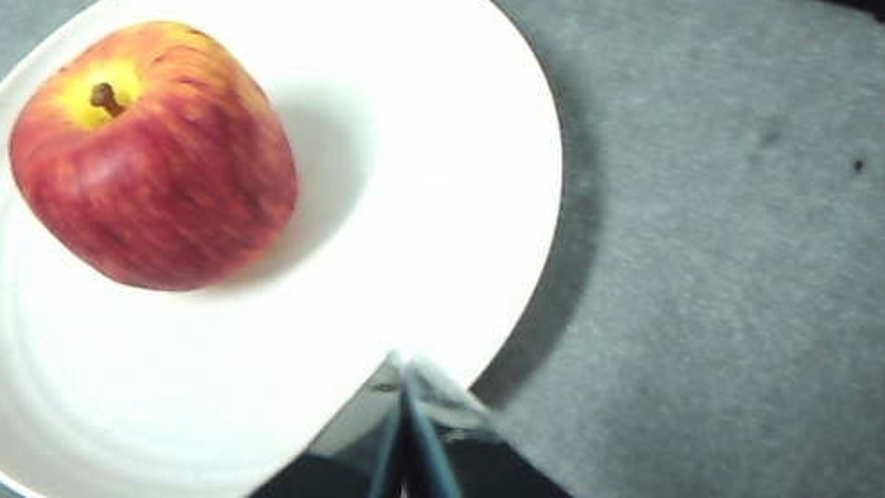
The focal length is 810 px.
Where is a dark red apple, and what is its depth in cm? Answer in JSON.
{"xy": [153, 153], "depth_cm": 20.0}
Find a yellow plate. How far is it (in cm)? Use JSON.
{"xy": [411, 117], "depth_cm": 26.9}
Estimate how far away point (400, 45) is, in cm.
27.7
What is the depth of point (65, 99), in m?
0.218
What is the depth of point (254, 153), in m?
0.219
